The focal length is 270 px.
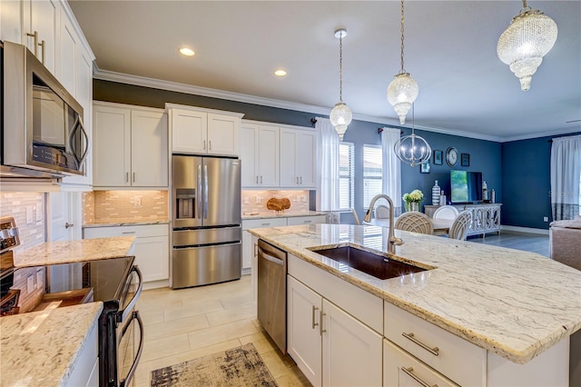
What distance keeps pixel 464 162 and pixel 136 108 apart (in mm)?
7821

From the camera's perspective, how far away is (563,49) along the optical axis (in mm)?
2902

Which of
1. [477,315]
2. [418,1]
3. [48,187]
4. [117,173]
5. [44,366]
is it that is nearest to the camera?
[44,366]

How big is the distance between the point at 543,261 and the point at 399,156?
12.6 ft

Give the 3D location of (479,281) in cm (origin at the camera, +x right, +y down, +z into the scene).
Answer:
(81, 38, 114)

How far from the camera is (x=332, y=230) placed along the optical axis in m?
2.52

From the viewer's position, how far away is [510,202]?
26.3 ft

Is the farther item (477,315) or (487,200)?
(487,200)

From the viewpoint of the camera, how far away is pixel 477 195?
7215mm

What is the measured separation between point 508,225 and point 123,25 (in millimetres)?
10262

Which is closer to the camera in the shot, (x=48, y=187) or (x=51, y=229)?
(x=48, y=187)

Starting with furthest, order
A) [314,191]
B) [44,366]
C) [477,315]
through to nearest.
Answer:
[314,191], [477,315], [44,366]

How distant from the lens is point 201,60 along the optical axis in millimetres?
3156

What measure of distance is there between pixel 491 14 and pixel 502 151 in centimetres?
751

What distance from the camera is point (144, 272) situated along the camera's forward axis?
338 cm

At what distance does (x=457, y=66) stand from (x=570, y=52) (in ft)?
3.57

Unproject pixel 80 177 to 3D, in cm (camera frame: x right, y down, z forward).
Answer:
(-164, -12, 207)

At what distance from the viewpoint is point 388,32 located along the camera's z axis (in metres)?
2.60

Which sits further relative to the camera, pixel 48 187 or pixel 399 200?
pixel 399 200

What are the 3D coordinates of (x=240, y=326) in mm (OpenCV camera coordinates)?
(-488, 1288, 2570)

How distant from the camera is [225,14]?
234 centimetres

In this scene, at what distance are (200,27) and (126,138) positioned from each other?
1.79 meters

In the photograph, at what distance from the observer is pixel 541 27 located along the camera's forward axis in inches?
54.3
